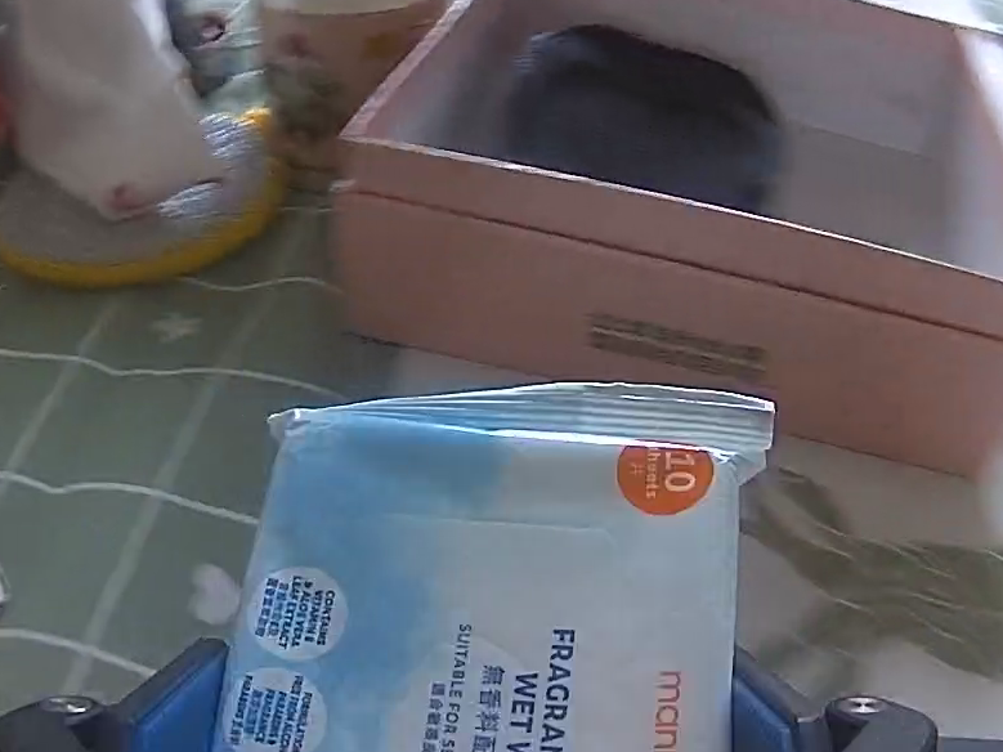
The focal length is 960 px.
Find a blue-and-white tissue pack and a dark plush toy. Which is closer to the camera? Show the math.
Blue-and-white tissue pack: pixel (474, 706), depth ~ 12.2 cm
Dark plush toy: pixel (603, 102), depth ~ 34.4 cm
Compare the depths: 12.2 < 34.4
Answer: blue-and-white tissue pack
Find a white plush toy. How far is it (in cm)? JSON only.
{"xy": [102, 102], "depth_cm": 30.4}
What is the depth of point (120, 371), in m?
0.278
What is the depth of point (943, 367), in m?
0.236
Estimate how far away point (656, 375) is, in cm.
26.6
